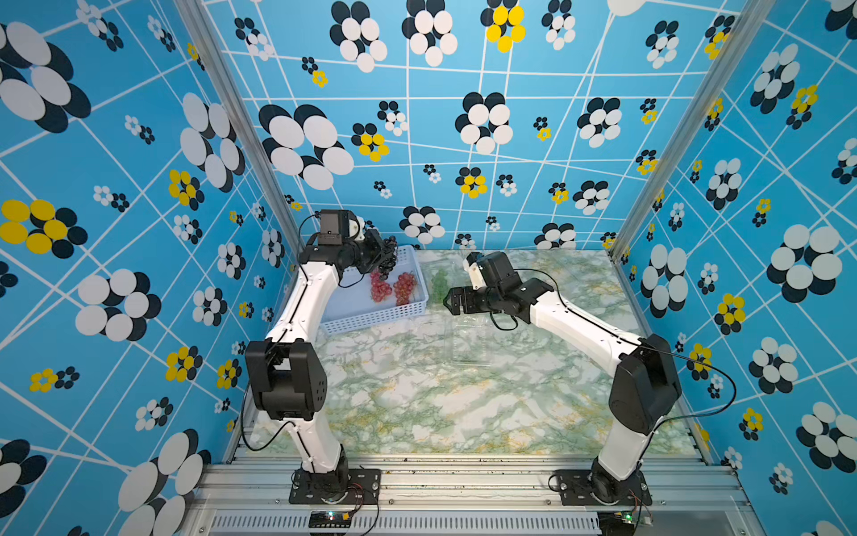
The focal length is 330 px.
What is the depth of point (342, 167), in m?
1.007
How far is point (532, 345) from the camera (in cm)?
98.3
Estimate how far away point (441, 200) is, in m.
1.110
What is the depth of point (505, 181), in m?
1.049
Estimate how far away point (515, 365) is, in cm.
94.7
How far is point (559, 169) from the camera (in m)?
1.012
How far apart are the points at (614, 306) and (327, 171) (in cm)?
101.6
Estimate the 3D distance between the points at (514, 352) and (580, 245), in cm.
54.7
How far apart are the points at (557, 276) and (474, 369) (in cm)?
46.7
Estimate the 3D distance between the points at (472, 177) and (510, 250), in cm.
33.7
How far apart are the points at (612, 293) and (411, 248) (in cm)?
69.9
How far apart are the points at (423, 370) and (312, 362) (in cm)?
48.9
